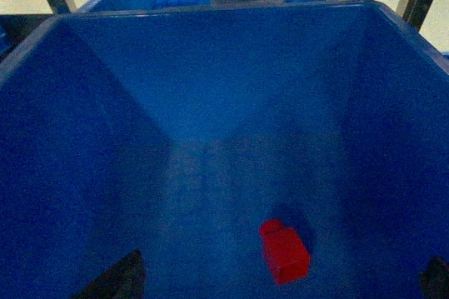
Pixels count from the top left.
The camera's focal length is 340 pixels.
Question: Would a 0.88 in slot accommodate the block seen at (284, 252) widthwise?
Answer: no

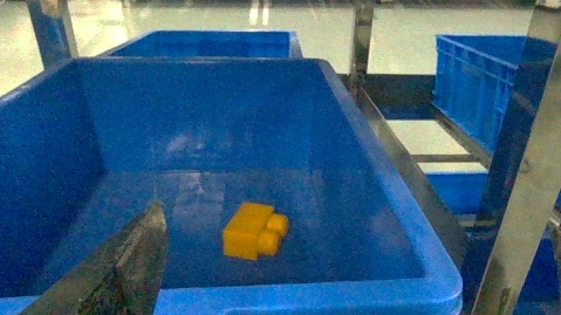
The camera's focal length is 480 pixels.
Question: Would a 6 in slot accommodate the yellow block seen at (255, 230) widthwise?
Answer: yes

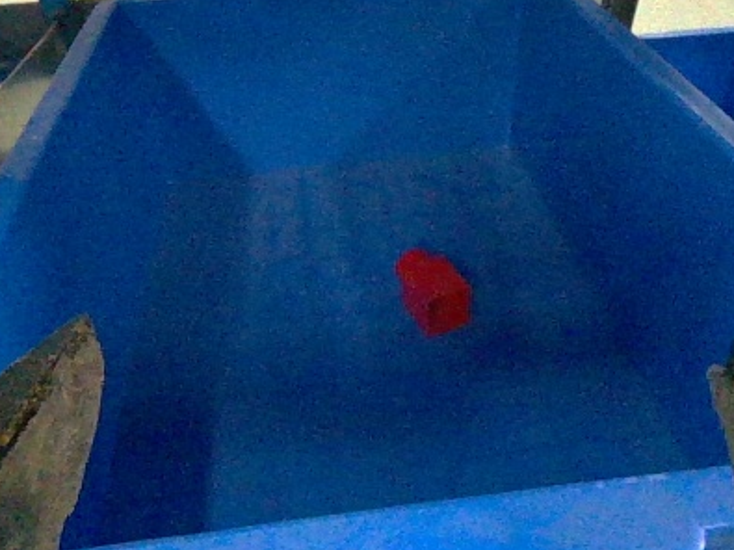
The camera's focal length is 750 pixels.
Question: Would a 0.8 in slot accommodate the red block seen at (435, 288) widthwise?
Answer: no

